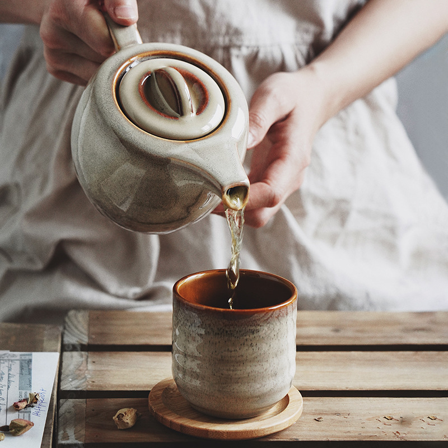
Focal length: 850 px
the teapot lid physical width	6.8 centimetres
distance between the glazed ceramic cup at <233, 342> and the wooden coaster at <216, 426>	6.2 centimetres
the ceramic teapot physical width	13.2 centimetres
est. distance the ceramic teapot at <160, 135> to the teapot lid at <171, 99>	2.5 centimetres
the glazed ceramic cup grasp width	7.9 centimetres
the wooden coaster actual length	9.8 centimetres
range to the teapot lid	53.2 centimetres
